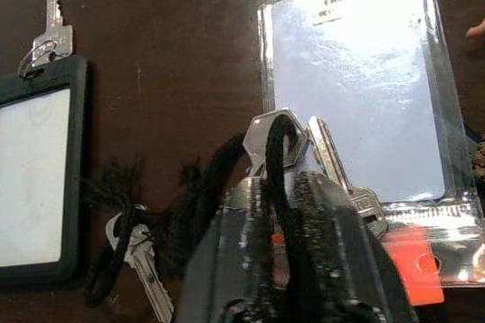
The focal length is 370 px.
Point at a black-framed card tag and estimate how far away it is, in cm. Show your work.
Pixel: (24, 242)
Endpoints: (23, 282), (34, 68)
Size in pixels = √((34 − 23)² + (282 − 68)²) = 214 px
Actual size ≈ 10.2 cm
Depth = focal length × actual size ÷ size in pixels = 370 × 10.2 ÷ 214 = 17.6 cm
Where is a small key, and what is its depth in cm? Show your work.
Pixel: (362, 197)
Endpoints: (308, 124), (384, 231)
Size in pixels = √((384 − 308)² + (231 − 124)²) = 131 px
Actual size ≈ 4.1 cm
Depth = focal length × actual size ÷ size in pixels = 370 × 4.1 ÷ 131 = 11.6 cm
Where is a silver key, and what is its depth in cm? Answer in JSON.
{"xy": [54, 42], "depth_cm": 19.0}
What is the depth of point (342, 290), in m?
0.063
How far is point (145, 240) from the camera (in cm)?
14.6
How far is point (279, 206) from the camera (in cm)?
10.2
